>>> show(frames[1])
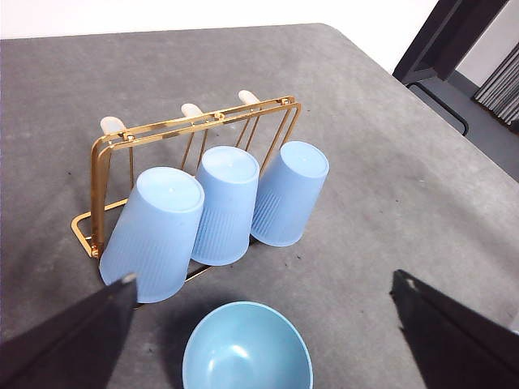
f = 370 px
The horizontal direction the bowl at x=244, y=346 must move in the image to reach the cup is left.
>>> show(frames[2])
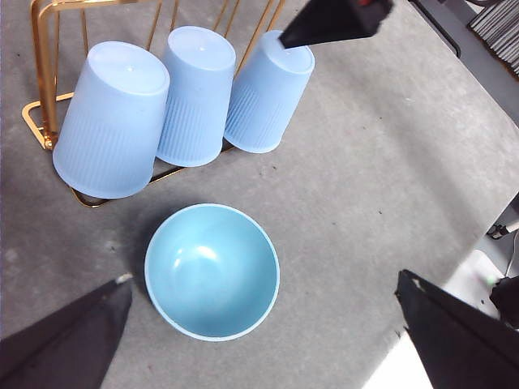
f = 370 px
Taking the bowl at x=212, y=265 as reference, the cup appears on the left side in the photo.
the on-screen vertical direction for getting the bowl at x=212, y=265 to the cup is up
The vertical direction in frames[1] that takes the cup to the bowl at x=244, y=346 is down.
